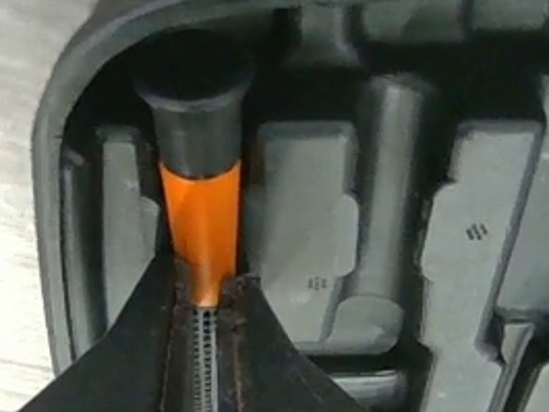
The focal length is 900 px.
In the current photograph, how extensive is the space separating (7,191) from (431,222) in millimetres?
85

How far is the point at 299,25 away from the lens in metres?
0.114

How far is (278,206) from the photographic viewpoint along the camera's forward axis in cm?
12.4

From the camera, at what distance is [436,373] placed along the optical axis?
0.147 metres

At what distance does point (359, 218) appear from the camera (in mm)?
128

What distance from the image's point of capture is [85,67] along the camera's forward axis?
0.104 metres

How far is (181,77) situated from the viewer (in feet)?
0.345

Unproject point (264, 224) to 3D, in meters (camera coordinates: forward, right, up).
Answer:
(0.126, -0.002, -0.003)

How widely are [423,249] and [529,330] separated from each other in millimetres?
31

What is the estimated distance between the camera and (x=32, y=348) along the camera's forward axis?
0.672 feet

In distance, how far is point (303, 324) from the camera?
0.141 meters

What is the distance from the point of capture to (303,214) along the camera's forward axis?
0.410ft

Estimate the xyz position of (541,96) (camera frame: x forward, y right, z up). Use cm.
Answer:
(11.6, 3.4, 1.4)

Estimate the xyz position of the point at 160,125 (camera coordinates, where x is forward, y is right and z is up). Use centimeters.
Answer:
(10.8, -1.4, 1.0)
